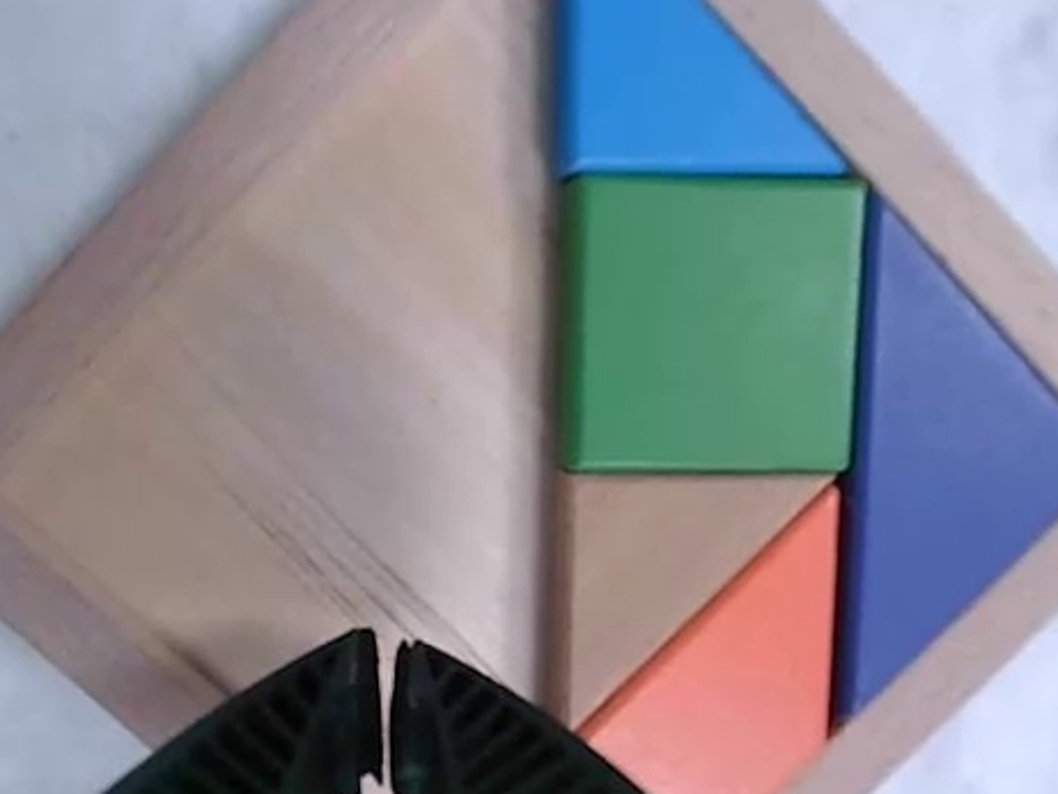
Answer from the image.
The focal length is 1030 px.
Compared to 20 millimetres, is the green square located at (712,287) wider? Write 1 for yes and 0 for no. 1
